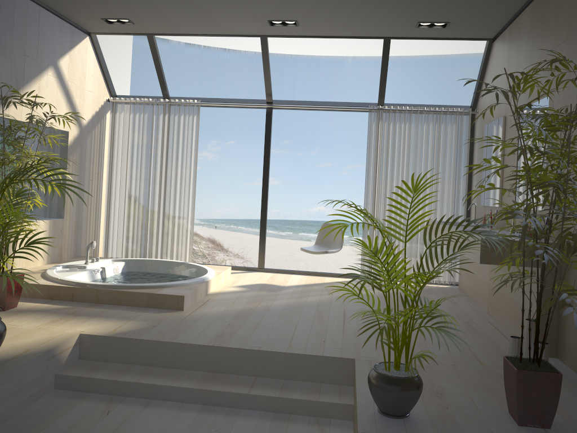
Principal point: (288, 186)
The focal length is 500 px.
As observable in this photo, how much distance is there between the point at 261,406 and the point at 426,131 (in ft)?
13.2

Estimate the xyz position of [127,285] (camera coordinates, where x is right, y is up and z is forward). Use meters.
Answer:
(-1.37, -0.84, 4.24)

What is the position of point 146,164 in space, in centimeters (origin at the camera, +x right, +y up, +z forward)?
(-180, 27, 630)

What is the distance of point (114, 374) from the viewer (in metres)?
3.11

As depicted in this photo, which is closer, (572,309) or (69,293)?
(572,309)

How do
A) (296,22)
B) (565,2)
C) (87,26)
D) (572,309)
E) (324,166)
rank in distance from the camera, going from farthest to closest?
1. (324,166)
2. (87,26)
3. (296,22)
4. (565,2)
5. (572,309)

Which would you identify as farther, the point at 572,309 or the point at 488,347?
the point at 488,347

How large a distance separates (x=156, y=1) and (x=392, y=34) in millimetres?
2445

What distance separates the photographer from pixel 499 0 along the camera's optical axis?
4276mm

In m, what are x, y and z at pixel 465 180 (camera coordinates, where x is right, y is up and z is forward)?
(2.07, 0.07, 5.85)

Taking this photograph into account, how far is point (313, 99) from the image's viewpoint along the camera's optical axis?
1650cm

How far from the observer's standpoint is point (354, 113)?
53.6 feet

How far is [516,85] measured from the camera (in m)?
2.18

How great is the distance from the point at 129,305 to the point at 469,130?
416 centimetres

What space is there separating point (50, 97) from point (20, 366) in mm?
3251

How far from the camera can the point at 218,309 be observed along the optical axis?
4213mm

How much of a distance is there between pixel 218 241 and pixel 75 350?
12.9 metres

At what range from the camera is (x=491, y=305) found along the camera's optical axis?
14.6 feet

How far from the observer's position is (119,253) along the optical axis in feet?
20.9

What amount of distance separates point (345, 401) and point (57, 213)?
3.98m

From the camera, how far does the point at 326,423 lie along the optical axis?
9.20 ft

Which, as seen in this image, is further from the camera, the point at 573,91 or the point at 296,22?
the point at 296,22

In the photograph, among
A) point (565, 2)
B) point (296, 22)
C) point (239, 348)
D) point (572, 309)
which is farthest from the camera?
point (296, 22)
